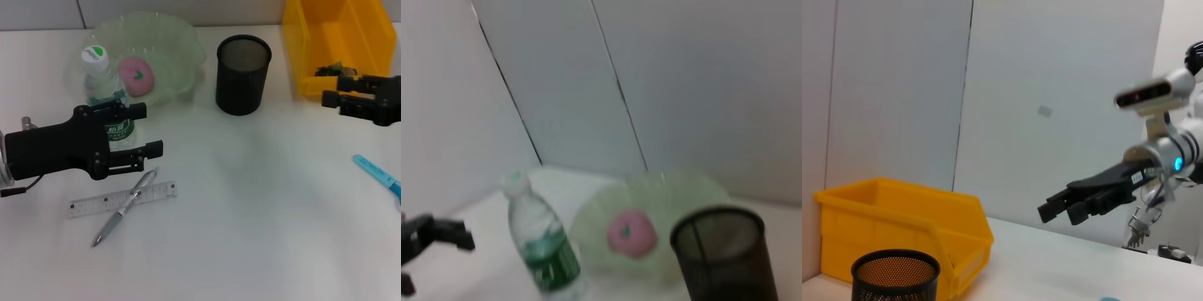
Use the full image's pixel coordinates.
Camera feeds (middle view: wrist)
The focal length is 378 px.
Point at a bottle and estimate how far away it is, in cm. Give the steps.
Position in the image: (542, 252)
Edge pixels: (518, 249), (563, 227)
Apparent span = sqrt((563 - 518)^2 + (249 - 227)^2) = 50 px
Real span ≈ 5.7 cm
Distance = focal length * real span / apparent span = 378 * 5.7 / 50 = 43.1 cm
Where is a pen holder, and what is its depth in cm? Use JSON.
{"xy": [724, 252], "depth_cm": 38.7}
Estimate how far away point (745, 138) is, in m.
0.51
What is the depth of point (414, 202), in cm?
82.9
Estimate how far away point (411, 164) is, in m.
0.82
